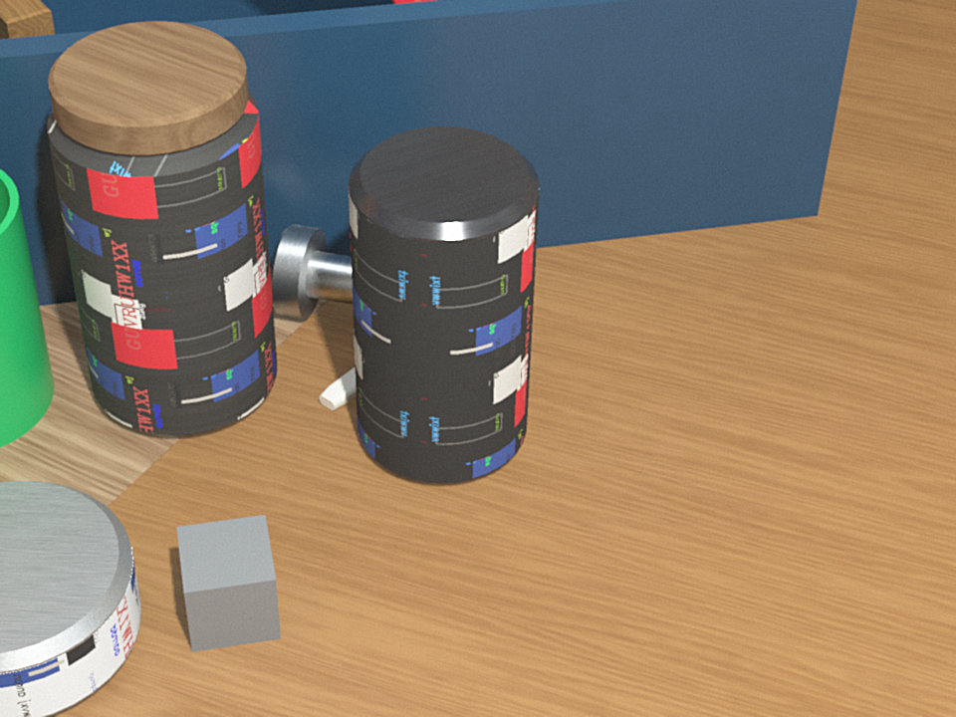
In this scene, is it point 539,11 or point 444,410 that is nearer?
point 444,410

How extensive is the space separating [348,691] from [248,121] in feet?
0.654

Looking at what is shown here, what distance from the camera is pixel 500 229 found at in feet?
1.870

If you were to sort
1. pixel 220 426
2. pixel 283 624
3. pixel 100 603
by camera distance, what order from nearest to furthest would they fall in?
pixel 100 603 < pixel 283 624 < pixel 220 426

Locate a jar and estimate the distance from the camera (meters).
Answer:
(165, 224), 0.589 meters

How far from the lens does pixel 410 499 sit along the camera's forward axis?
0.639 metres

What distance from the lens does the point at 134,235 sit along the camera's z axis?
0.591m

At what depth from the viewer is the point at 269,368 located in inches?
26.25

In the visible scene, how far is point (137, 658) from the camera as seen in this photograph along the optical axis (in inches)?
22.82

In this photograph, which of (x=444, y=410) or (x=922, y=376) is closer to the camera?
(x=444, y=410)

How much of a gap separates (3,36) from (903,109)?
1.481 ft

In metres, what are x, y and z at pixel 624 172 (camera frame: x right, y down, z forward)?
(0.064, -0.080, 0.740)

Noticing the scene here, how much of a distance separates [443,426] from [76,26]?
0.386 metres

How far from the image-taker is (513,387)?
625 mm

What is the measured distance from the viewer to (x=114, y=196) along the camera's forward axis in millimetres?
582

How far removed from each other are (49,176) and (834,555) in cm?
33.8

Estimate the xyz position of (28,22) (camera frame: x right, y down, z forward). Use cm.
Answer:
(-22.4, -16.7, 85.1)

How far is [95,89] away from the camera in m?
0.579
